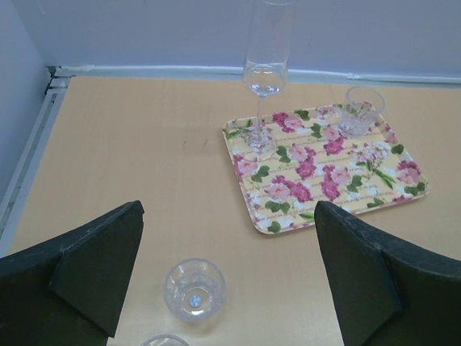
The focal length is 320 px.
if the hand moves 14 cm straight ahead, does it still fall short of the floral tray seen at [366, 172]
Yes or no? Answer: yes
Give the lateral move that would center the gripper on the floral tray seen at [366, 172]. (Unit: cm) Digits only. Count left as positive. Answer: -21.2
